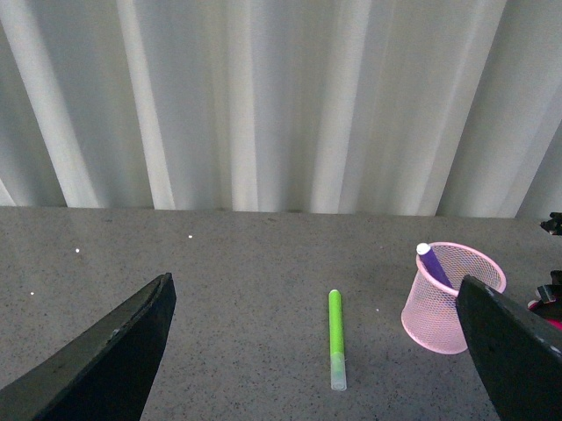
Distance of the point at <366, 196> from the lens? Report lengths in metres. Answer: 0.678 m
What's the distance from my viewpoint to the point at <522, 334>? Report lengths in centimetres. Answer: 7.5 cm
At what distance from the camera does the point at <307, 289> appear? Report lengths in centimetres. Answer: 48.2 cm
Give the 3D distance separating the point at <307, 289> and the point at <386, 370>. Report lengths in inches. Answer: 5.7 in
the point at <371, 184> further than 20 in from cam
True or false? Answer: true
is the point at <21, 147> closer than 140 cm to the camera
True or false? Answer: true
